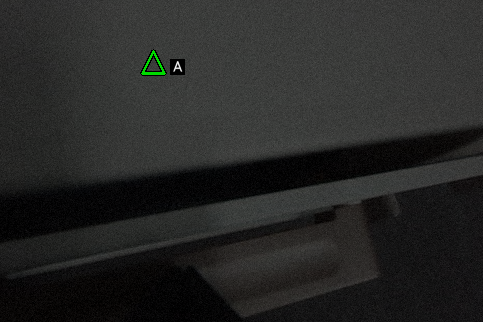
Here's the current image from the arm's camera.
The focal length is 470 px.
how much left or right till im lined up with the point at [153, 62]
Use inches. I'd say 0.3 inches left.
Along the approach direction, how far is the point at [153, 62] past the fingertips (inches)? Around 1.0 inches to go.
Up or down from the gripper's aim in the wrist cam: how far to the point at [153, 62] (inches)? Go 2.3 inches up.
